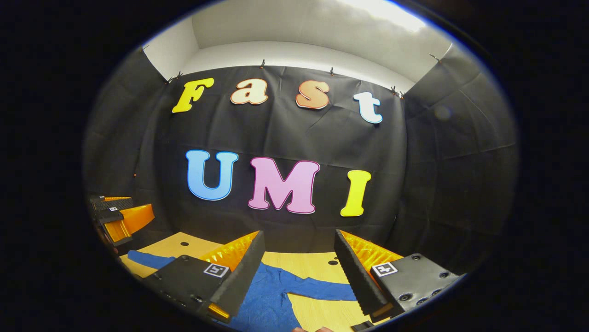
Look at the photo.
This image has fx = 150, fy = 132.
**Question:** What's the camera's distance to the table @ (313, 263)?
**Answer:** About 64.7 cm from the camera.

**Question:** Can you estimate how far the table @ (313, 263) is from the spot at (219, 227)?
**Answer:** ~58.4 cm

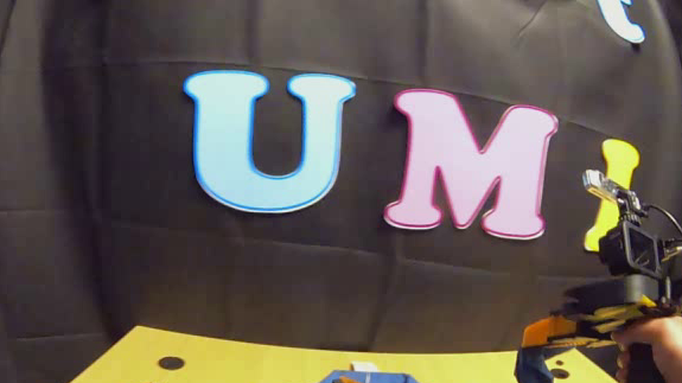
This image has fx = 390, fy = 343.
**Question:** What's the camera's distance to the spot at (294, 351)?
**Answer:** About 71.9 cm from the camera.

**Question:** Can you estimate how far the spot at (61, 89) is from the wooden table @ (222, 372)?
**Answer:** ~78.0 cm

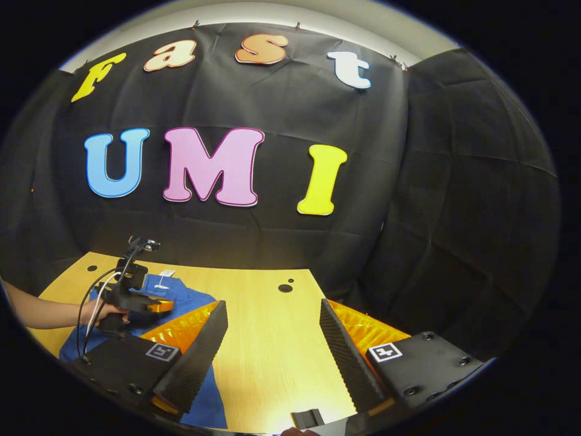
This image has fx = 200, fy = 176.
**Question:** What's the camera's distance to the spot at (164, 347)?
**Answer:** About 5.6 cm from the camera.

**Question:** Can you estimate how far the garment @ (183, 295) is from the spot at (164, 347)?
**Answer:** ~60.7 cm

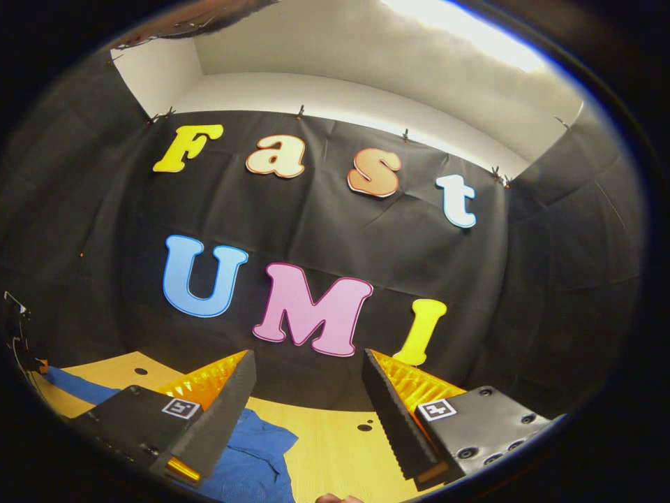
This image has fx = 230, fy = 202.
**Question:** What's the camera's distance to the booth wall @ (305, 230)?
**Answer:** About 77.6 cm from the camera.

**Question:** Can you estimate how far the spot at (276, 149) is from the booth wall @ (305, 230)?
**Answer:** ~44.1 cm

